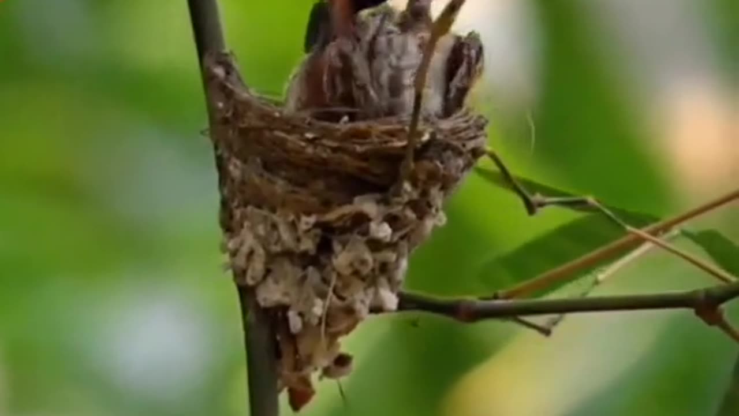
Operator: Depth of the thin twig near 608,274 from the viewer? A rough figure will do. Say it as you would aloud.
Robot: fifty-one centimetres
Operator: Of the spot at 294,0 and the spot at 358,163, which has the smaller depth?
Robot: the spot at 358,163
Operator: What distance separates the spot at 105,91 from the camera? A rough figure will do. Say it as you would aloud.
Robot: sixty-nine centimetres
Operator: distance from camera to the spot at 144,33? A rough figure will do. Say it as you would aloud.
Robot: seventy centimetres
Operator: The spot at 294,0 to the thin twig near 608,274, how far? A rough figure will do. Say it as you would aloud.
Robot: twenty-three centimetres
